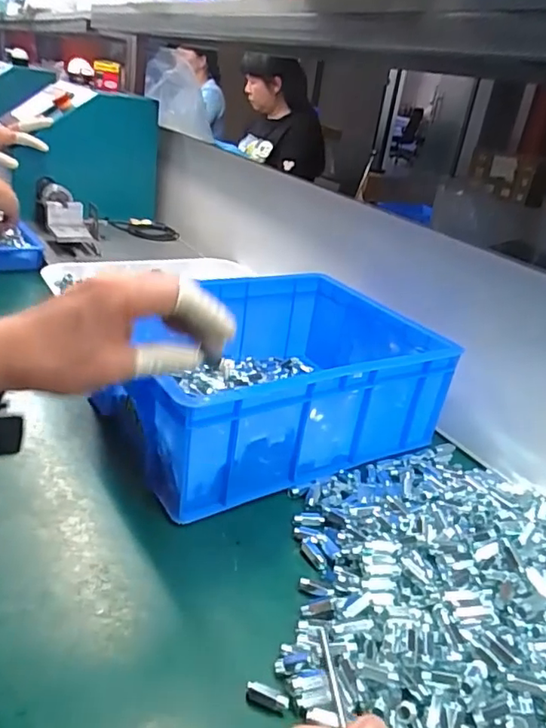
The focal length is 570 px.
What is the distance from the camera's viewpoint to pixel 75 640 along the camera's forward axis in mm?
390

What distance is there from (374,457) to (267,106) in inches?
79.13

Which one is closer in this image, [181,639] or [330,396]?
[181,639]

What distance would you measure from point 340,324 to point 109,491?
0.362 m

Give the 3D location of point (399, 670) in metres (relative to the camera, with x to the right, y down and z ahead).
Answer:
(0.083, 0.202, 0.373)

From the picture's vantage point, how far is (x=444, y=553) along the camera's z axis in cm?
45.4

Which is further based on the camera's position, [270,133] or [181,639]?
[270,133]

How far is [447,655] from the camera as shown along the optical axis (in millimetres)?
386

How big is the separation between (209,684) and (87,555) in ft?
0.480

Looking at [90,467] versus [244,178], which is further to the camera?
[244,178]

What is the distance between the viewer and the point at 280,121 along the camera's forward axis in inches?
91.23

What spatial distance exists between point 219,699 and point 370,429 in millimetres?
308

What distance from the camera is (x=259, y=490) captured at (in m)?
0.534

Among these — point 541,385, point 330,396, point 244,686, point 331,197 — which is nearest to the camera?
point 244,686

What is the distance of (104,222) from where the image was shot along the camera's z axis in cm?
114.3

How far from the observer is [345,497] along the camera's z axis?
543mm

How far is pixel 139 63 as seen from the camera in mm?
1659

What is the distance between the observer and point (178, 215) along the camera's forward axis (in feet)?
3.826

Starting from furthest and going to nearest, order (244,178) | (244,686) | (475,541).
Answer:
(244,178) > (475,541) > (244,686)

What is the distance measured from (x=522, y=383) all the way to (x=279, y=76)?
1.834 metres

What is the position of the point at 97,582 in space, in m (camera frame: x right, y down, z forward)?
(-0.134, 0.167, 0.434)

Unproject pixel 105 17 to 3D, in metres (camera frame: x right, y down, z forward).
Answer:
(-0.372, -0.769, 1.258)

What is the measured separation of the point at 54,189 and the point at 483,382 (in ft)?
2.783
